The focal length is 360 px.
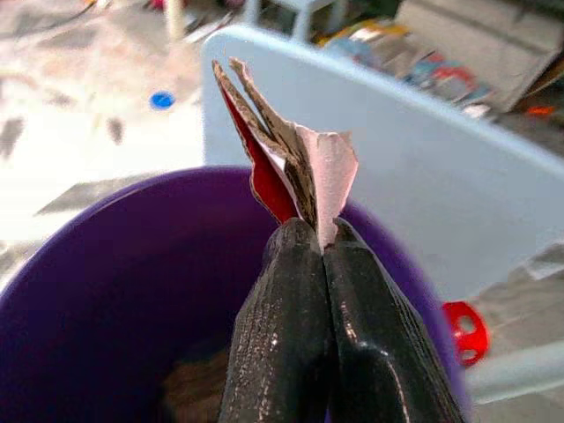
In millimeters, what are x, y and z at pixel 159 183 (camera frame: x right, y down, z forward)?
(-87, -16, 254)

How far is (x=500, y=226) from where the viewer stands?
0.263 metres

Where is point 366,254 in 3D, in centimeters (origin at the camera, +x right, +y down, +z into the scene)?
(1.7, 1.0, 7.2)

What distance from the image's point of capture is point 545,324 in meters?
0.887

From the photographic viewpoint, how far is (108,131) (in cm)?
104.4

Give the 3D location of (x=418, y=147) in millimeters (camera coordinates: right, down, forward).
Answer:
(98, -42, 255)

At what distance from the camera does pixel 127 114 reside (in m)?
1.097

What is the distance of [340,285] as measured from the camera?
65 mm

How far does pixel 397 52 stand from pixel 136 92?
82.7cm

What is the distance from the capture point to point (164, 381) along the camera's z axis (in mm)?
373

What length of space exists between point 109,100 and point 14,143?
0.287m

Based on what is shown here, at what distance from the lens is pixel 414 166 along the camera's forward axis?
26.5 centimetres

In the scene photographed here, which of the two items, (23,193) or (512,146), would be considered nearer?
(512,146)

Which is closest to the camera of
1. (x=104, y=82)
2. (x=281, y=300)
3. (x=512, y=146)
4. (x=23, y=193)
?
(x=281, y=300)

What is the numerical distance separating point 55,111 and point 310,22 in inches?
34.02

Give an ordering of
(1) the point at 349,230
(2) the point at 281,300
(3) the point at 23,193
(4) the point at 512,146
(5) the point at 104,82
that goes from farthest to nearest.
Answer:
(5) the point at 104,82
(3) the point at 23,193
(4) the point at 512,146
(1) the point at 349,230
(2) the point at 281,300

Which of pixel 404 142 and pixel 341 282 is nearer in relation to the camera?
pixel 341 282

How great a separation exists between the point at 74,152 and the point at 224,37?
2.890 feet

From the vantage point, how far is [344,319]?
0.060 m

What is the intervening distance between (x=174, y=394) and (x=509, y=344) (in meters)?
0.815

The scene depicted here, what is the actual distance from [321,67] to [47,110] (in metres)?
1.101

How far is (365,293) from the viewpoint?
0.204 feet
